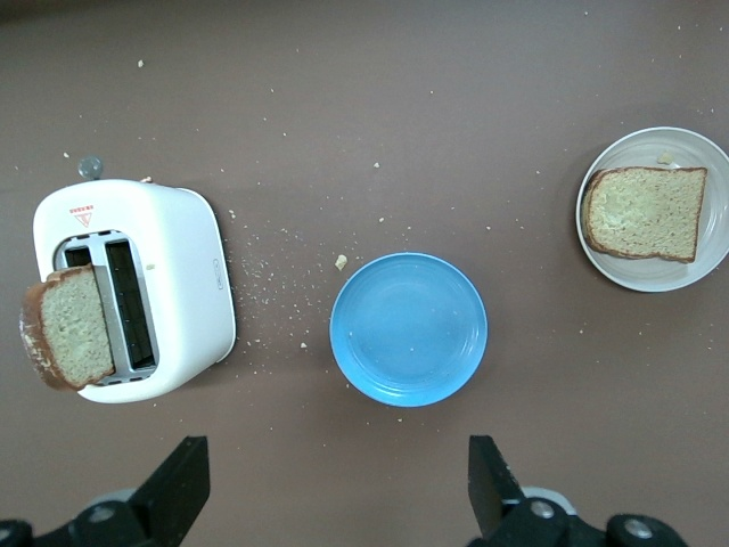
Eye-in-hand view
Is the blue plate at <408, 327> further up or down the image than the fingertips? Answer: up
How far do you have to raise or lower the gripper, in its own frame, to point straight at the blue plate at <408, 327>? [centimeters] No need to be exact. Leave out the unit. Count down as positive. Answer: +4
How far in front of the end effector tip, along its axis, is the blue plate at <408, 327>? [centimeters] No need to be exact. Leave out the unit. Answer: 41
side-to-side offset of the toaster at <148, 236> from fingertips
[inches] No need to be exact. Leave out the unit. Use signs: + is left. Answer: +8
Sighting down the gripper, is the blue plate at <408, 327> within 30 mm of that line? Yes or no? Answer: no
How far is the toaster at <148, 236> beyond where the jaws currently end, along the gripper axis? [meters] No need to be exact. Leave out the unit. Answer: 0.26
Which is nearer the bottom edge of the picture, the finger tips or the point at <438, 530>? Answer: the point at <438, 530>
